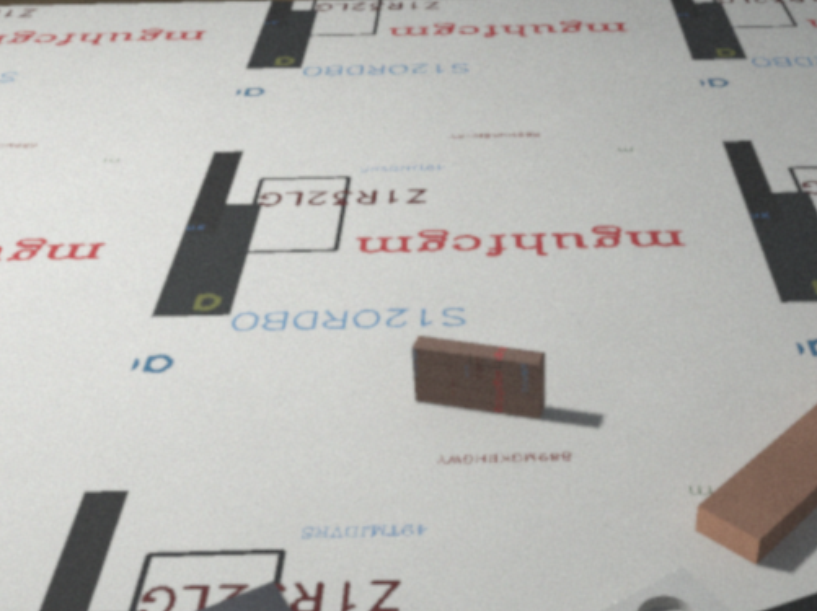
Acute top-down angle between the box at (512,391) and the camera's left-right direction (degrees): 18°
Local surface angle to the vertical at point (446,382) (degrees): 0°
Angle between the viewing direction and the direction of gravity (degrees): 57°
